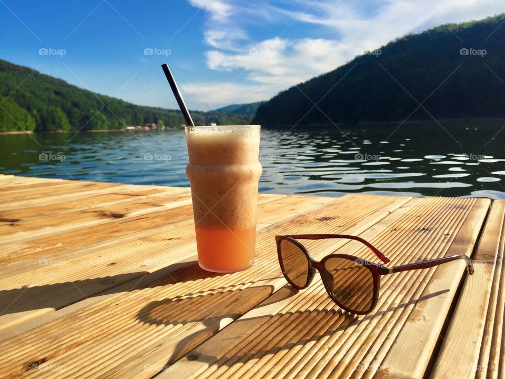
The actual length of the glass of juice is close to 0.16 m.
The actual length of the brown sunglasses lens at 350,283 is close to 0.06 m.
A gripper closing on the glass of juice needs an opening of about 0.07 m.
Taking depth into account, the black drinking straw at 177,95 and the brown sunglasses lens at 350,283 are 0.29 m apart.
